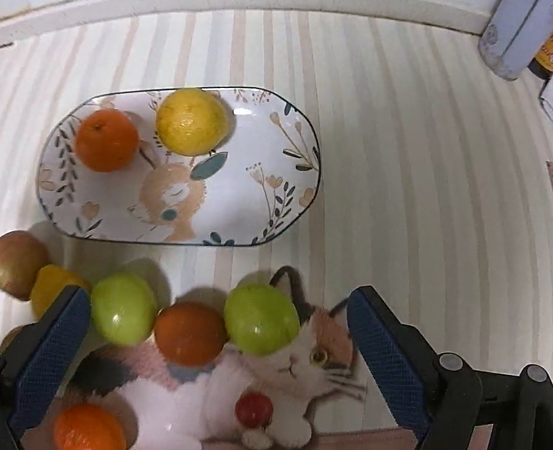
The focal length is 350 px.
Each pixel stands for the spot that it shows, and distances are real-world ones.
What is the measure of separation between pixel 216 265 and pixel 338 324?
119mm

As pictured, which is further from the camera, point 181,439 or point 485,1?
point 485,1

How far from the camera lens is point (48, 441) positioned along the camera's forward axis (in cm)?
23.8

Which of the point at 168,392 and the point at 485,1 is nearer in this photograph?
the point at 168,392

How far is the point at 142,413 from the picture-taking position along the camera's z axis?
25.8cm

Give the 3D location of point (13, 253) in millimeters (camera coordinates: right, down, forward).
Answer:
(-223, 31, 235)

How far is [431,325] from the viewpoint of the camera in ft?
0.962

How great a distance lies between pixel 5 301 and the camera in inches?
10.73

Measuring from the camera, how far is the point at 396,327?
91 mm

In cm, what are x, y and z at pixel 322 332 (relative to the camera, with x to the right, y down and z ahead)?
(4.1, 9.3, 28.8)

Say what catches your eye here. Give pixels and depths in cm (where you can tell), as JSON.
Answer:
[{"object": "oval floral plate", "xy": [275, 161], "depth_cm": 31.8}, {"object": "small red fruit", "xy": [253, 408], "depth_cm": 24.8}, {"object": "cat-print mat", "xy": [275, 385], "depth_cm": 27.4}, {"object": "grey can", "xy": [524, 7]}, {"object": "yellow lemon", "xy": [192, 122], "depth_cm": 26.8}, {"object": "red-yellow apple", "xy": [15, 265], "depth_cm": 23.4}]

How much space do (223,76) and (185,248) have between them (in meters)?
0.194

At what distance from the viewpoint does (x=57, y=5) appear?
1.100 ft

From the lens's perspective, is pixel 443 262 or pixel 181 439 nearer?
pixel 181 439

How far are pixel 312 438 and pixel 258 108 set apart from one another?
31.0 cm

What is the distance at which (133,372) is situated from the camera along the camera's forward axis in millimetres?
268

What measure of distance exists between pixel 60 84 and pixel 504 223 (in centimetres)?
55.1

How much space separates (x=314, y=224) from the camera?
1.029 ft
